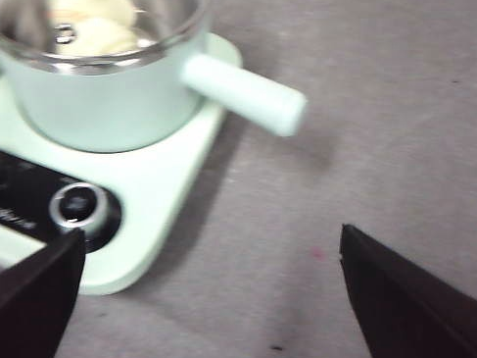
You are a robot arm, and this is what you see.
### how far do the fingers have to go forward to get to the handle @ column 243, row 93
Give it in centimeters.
16.8 cm from the fingertips.

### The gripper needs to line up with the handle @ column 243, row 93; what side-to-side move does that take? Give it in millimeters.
That's 20 mm to the right.

